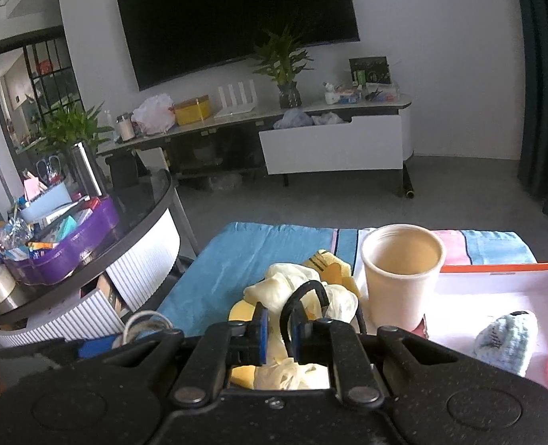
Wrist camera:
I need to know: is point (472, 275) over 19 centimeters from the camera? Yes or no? yes
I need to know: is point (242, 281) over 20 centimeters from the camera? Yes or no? yes
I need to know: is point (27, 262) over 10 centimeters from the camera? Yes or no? yes
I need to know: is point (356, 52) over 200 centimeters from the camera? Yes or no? no
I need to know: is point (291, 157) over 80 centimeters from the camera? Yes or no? yes
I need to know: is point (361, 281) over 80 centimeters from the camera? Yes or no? no
